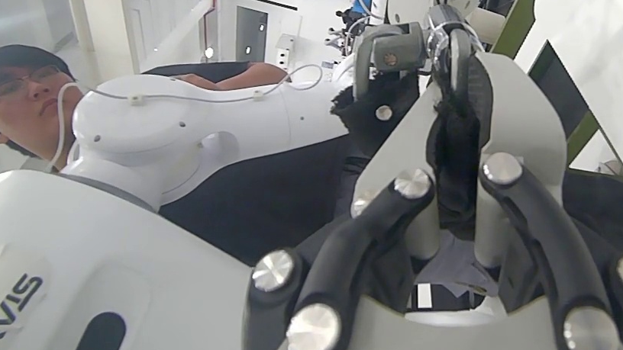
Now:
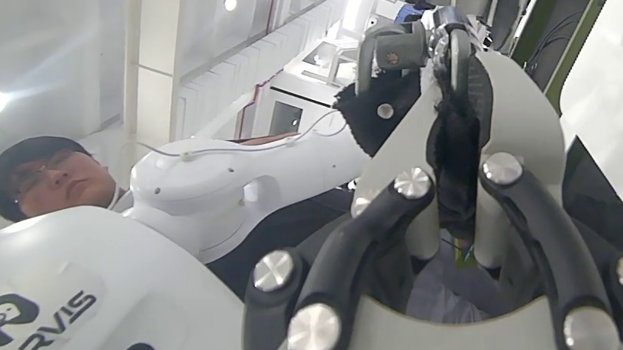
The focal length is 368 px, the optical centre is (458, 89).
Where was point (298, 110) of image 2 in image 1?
[262, 14]
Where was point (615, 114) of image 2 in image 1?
[592, 25]
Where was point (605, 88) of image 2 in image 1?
out of view
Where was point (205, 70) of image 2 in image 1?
out of view
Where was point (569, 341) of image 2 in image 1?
on the gripper
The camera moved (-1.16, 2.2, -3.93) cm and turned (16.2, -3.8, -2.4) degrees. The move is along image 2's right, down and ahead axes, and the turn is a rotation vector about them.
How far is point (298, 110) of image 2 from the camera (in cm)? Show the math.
In image 1: (262, 14)
Lens distortion: small
With the camera's turn undone = (262, 14) rotated by (-16.2, 3.8, 2.4) degrees = (297, 113)
Disparity in y = 113 - 110 = 3 px, too small to triangulate
Depth ≈ 620.4 cm
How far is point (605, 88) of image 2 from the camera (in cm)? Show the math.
In image 1: out of view, so can't triangulate
Depth ≈ 53.0 cm
